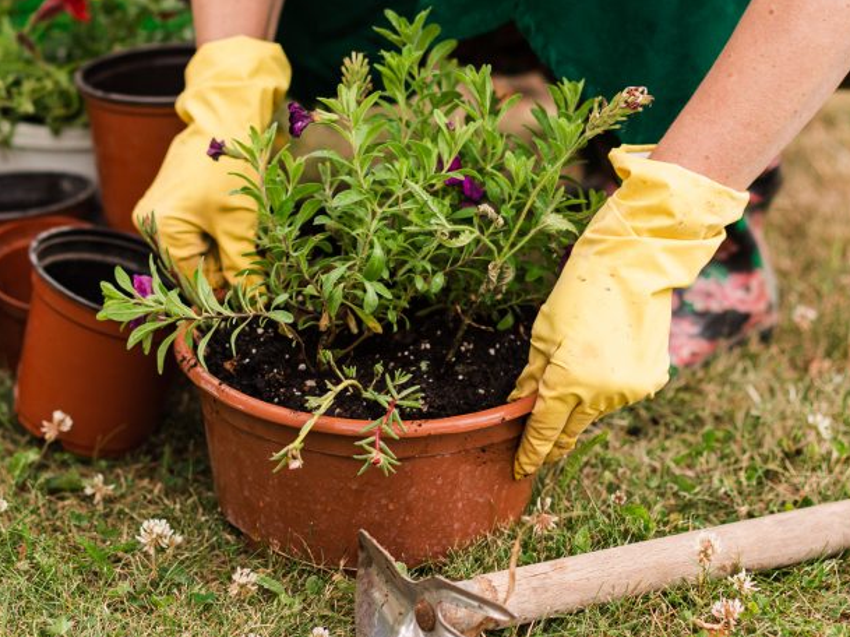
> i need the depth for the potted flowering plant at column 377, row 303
About 1.25 metres from the camera.
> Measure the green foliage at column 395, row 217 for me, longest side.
0.36 metres.
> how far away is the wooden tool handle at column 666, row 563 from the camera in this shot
1.28 metres.
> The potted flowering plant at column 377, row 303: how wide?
Roughly 0.33 metres.
